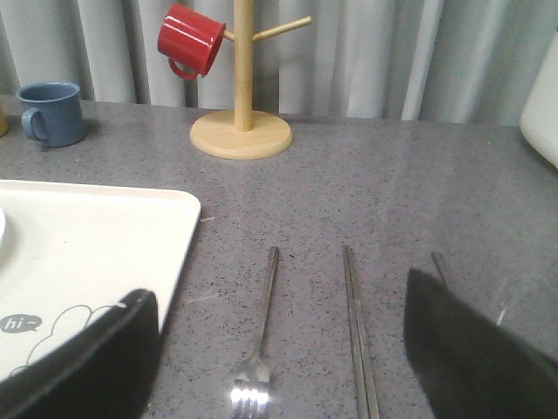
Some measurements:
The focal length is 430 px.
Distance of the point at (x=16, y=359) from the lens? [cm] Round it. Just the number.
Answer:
31
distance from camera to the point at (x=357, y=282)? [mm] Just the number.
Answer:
391
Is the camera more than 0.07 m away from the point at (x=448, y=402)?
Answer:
yes
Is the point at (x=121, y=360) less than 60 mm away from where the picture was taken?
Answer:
no
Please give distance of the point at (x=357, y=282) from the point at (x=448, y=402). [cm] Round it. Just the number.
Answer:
30
